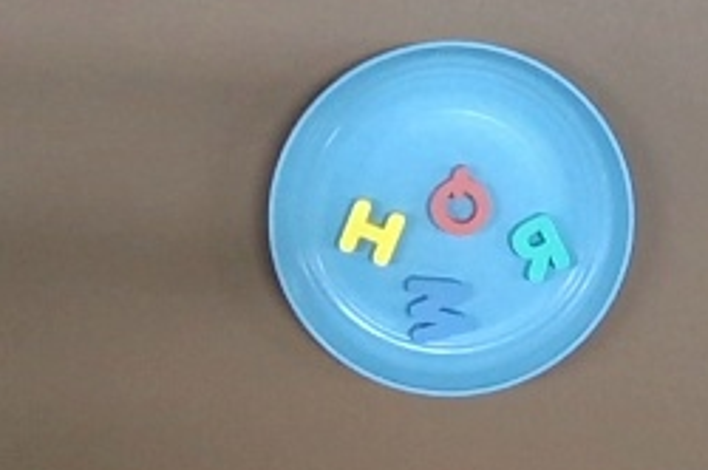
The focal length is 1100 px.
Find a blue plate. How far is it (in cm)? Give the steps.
Position in the image: (451, 213)
Opposite edges: (270, 219), (632, 219)
Span in the image = 632 − 270 = 362 px
Actual span ≈ 19.6 cm
Distance = focal length × actual span ÷ span in the image = 1100 × 19.6 ÷ 362 = 59.6 cm
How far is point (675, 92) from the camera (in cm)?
60.2
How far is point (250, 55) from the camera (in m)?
0.60
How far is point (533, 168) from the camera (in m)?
0.61
